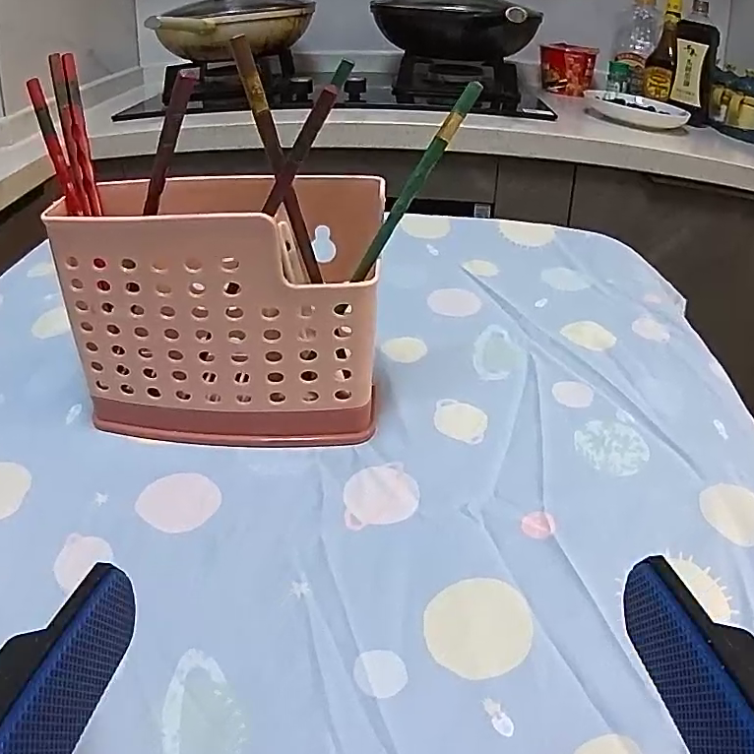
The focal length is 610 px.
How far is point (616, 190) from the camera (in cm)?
85.2
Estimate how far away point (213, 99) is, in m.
0.975
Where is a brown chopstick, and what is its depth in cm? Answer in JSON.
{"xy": [182, 87], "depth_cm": 23.1}
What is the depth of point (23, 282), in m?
0.534
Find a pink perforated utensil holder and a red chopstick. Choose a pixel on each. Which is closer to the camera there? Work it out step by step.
Pink perforated utensil holder: pixel (199, 345), depth: about 32.3 cm
Red chopstick: pixel (34, 91), depth: about 28.2 cm
Compare the depths: 28.2 < 32.3
Closer: red chopstick
